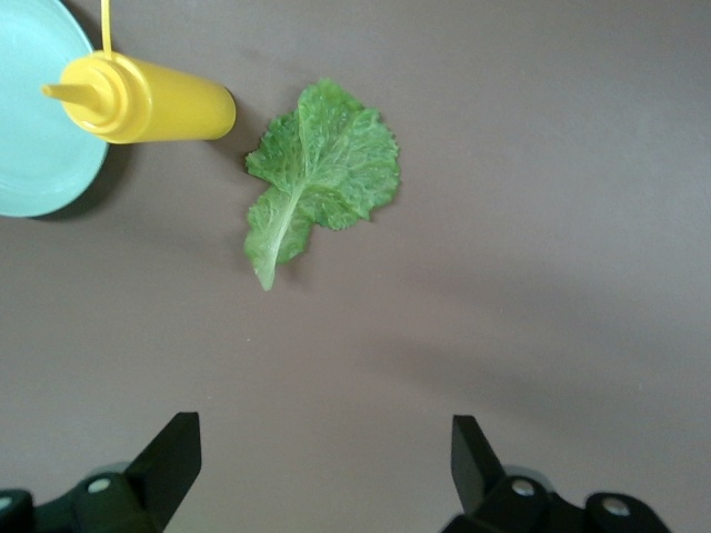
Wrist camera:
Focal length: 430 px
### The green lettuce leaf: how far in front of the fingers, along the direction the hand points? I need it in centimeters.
roughly 20.3 cm

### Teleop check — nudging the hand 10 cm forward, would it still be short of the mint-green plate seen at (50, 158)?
yes

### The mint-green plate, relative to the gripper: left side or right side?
left

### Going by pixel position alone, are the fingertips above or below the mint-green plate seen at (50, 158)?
below

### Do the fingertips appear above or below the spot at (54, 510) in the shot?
above

